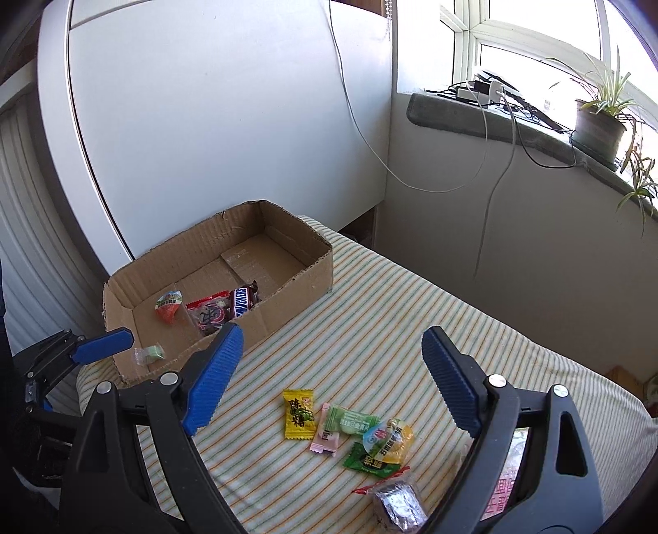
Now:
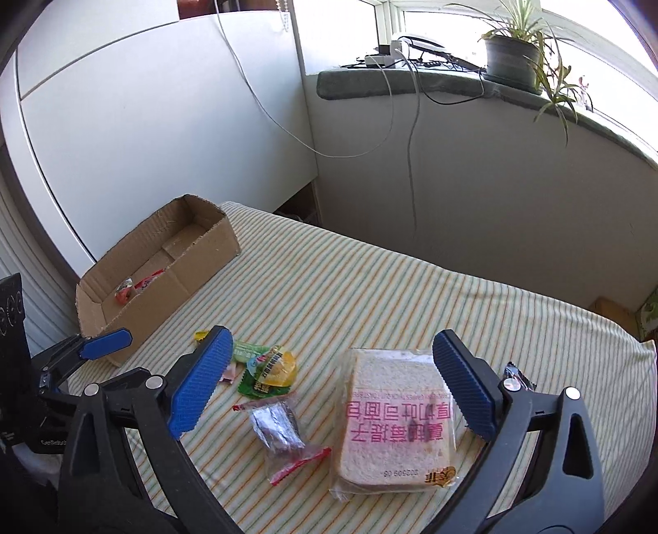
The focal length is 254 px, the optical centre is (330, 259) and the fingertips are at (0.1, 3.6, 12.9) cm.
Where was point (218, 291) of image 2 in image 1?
[308, 336]
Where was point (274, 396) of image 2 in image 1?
[396, 476]
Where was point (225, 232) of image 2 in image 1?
[327, 267]
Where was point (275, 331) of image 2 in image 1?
[386, 398]
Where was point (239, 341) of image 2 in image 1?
[340, 407]
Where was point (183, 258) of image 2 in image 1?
[277, 296]
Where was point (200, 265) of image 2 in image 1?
[290, 304]
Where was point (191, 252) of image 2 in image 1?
[288, 289]
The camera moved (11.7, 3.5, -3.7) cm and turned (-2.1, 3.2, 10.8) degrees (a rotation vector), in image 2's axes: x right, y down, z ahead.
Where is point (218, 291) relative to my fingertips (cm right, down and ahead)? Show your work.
Match in image 1: (308, 336)
Lens distortion: too large to triangulate
Depth ≈ 29.2 cm
Right of the camera ≈ -13.9 cm
Down from the camera ≈ 4.0 cm
From the fingertips = (right, down, depth) − fingertips = (-13.9, 4.0, 29.2) − (0.1, 3.6, 12.9) = (-14.0, 0.4, 16.3) cm
Would the fingertips close on that exact spot? no
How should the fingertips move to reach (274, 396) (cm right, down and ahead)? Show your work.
Match in image 1: (396, 476)
Lens distortion: too large to triangulate
Depth ≈ 17.7 cm
Right of the camera ≈ -4.4 cm
Down from the camera ≈ 10.9 cm
From the fingertips = (right, down, depth) − fingertips = (-4.4, 10.9, 17.7) − (0.1, 3.6, 12.9) = (-4.5, 7.3, 4.8) cm
Would the fingertips close on that exact spot? no
